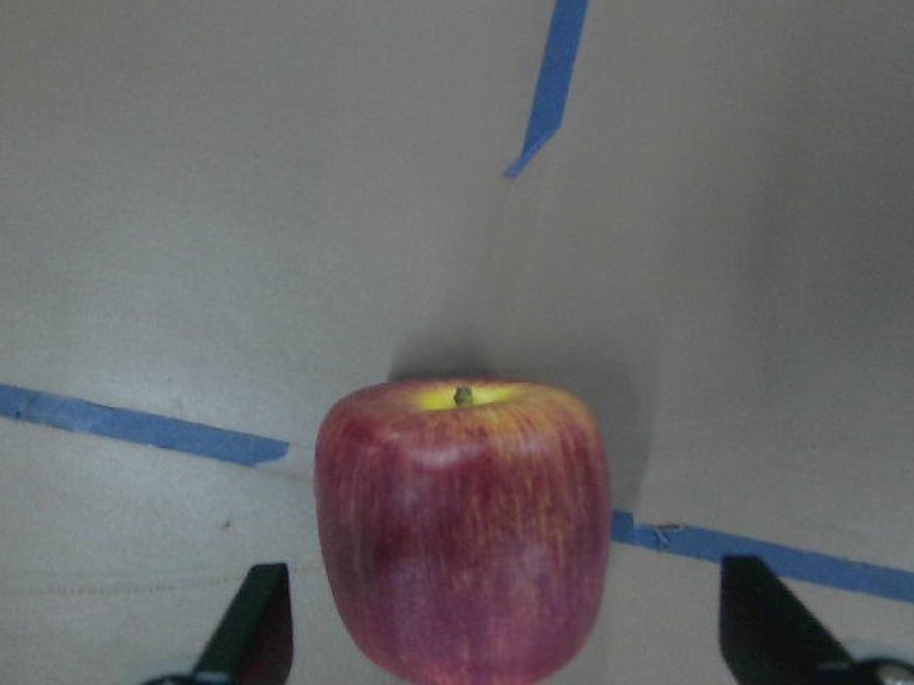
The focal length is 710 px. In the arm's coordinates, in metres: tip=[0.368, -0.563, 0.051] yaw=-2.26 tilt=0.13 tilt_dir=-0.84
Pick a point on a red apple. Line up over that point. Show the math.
Red apple: pixel (463, 509)
Where the gripper would land: (499, 574)
Error right in the picture ≈ -0.008 m
Error up in the picture ≈ 0.019 m
Picture right, in the arm's axes = (cos(yaw), sin(yaw)) = (cos(-2.26), sin(-2.26)) = (-0.636, -0.772)
Picture up, in the arm's axes = (-sin(yaw), cos(yaw)) = (0.772, -0.636)
Move = error right * picture right + error up * picture up = -0.008 * (-0.636, -0.772) + 0.019 * (0.772, -0.636) = (0.020, -0.006) m
Goal = tip + move = (0.368, -0.563) + (0.020, -0.006) = (0.388, -0.569) m
Length of the move = sqrt(0.020^2 + (-0.006)^2) = 0.021 m
Already lined up (within 0.02 m)? 0.021 >= 0.02, so no
